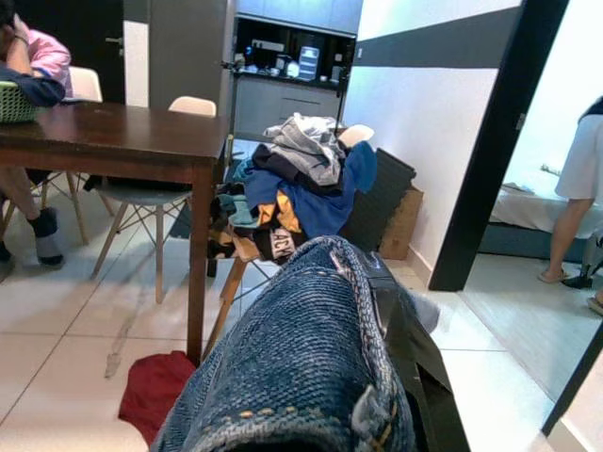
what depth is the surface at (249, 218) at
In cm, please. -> 99.6 centimeters
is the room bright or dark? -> bright and well lit
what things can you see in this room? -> i can see a dark wooden table, some chairs, a big pile of clothes, blue denim up close, a red cloth on the floor, a cardboard box, a bed in the next room and parts of two people.
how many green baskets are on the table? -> there's one green basket on the table.
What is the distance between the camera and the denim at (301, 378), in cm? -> 6.3 centimeters
